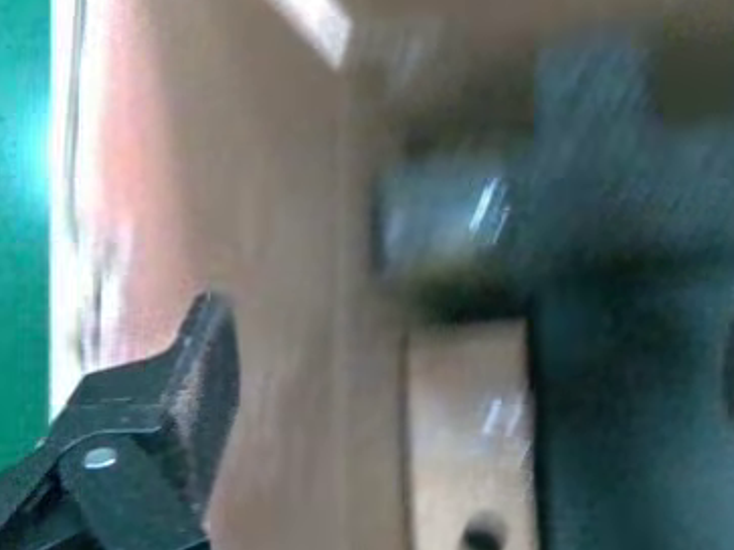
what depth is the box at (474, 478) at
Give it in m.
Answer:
0.340m
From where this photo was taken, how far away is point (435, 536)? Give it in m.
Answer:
0.340m
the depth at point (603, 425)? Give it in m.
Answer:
0.333m
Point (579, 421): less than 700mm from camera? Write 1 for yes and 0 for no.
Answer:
1
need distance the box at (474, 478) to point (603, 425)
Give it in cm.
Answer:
5.4cm
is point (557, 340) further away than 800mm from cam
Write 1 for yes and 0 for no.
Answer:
0
